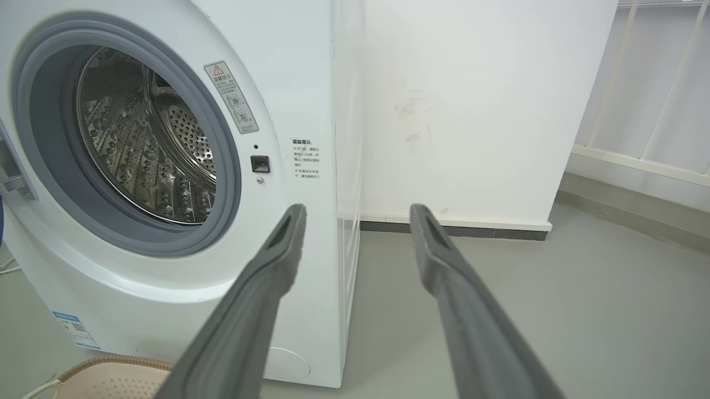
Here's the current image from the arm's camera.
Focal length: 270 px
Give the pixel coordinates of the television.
I can't find the television in this picture.

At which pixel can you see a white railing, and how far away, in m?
column 637, row 160, 1.16 metres

